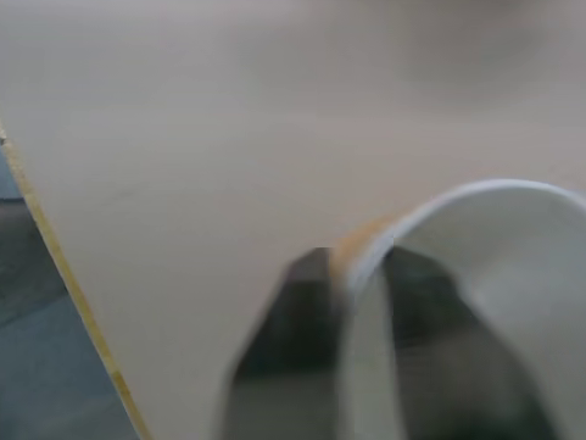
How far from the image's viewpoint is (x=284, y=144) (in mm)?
171

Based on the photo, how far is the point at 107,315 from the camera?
16.6cm

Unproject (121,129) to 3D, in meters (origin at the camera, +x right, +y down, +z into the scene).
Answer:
(-0.058, -0.031, 0.165)

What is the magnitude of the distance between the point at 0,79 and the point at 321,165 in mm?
110

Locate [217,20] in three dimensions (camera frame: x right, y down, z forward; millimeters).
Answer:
(-26, -69, 166)

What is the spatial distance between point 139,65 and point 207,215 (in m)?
0.056

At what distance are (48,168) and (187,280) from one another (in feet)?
0.195

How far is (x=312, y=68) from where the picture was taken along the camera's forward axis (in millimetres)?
170

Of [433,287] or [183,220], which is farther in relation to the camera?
[183,220]

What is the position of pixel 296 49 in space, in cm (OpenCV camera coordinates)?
(0.1, -6.0, 16.9)

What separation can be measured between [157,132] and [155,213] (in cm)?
2.8

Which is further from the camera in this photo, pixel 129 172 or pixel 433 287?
pixel 129 172

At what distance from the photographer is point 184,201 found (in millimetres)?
168

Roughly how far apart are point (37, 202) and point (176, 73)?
6.4 centimetres

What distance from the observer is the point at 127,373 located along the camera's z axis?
168 mm

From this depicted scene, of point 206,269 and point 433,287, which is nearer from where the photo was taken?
point 433,287

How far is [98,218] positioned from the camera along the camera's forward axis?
0.165 metres

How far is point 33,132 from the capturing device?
161 mm

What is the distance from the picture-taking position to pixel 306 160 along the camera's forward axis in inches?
6.76

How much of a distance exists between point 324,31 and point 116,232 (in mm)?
101

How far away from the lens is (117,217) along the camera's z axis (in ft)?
0.544
